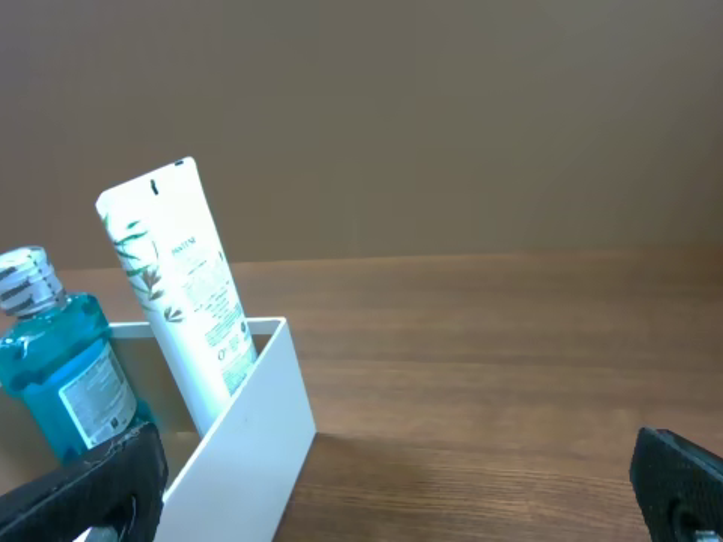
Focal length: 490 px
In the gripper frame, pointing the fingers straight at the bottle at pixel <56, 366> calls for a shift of 21.2cm to the left and 10.1cm down.
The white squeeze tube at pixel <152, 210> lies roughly 21.2cm from the fingertips.
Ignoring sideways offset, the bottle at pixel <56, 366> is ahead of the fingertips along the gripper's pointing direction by 16.4cm.
